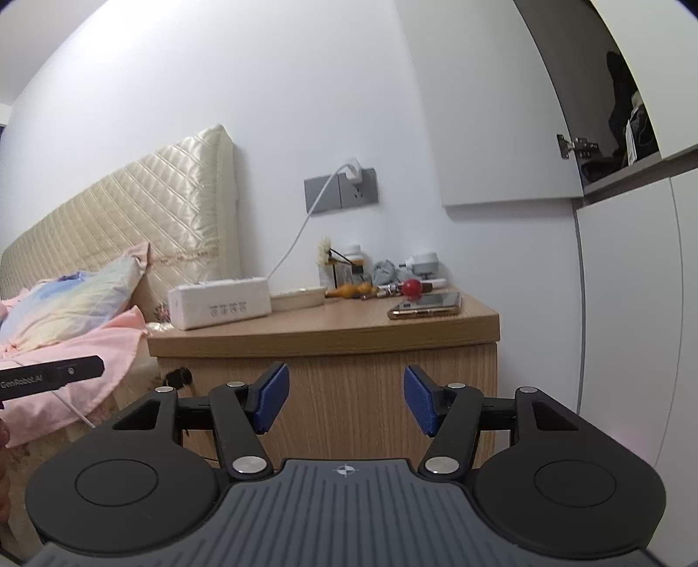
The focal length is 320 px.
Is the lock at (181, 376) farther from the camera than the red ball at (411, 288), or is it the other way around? The farther one is the red ball.
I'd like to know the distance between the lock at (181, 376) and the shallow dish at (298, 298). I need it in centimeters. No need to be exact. 23 cm or so.
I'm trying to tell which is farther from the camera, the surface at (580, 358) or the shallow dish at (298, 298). The surface at (580, 358) sits farther back.
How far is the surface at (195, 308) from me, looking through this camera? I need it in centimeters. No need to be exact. Looks like 39 cm.
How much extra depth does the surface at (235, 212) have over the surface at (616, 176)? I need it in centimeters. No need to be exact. My estimate is 35 cm.
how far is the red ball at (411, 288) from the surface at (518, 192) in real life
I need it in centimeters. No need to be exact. About 36 cm.
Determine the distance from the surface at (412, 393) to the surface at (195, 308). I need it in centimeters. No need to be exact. It comes to 35 cm.
